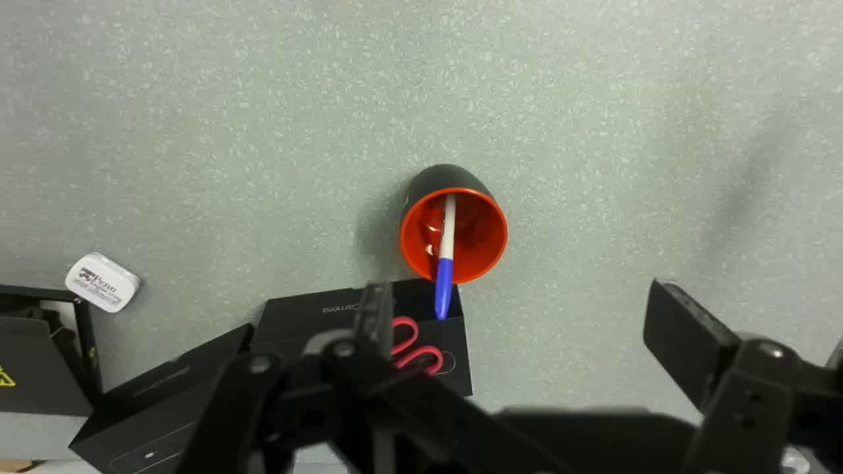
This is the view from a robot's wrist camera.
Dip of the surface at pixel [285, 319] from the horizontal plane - 88°
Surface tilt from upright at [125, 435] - 85°
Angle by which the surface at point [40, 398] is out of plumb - 76°
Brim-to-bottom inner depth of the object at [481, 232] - 76 millimetres
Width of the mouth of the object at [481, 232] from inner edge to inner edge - 85 millimetres
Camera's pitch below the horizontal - 62°
